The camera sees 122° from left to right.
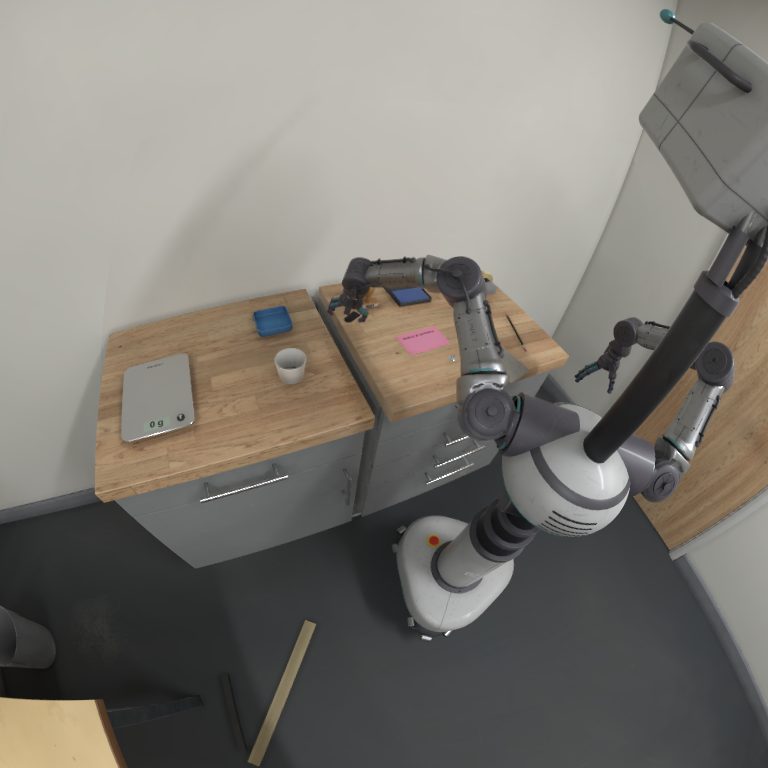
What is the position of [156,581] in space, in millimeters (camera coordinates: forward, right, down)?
(1063, -886, 769)

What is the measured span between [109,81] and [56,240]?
0.386m

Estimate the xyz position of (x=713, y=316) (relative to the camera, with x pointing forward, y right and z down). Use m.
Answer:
(0.273, 0.360, -0.074)

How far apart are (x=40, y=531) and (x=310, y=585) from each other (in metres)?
1.320

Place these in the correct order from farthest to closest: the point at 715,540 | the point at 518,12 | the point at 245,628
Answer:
the point at 715,540 > the point at 245,628 > the point at 518,12

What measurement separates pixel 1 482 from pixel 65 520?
0.358 metres

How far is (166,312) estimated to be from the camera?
857mm

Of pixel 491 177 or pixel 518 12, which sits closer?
pixel 518 12

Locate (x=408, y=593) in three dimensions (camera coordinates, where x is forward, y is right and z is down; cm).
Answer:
(101.2, 7.8, 66.5)

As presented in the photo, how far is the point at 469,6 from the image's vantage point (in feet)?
1.751

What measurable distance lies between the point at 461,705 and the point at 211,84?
193.6 centimetres

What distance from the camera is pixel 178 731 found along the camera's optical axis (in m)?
0.685

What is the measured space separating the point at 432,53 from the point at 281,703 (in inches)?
77.84

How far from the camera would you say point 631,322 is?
0.641 m

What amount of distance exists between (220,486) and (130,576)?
0.896 metres

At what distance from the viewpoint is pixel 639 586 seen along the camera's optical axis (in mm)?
1246

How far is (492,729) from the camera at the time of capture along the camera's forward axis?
841 millimetres

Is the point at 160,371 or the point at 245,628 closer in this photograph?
the point at 160,371

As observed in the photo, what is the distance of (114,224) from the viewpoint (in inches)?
24.37

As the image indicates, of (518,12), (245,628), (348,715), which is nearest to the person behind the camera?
(518,12)

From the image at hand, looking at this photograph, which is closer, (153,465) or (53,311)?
(153,465)

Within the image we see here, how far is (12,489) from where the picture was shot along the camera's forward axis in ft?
2.982

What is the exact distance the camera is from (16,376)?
2.251ft
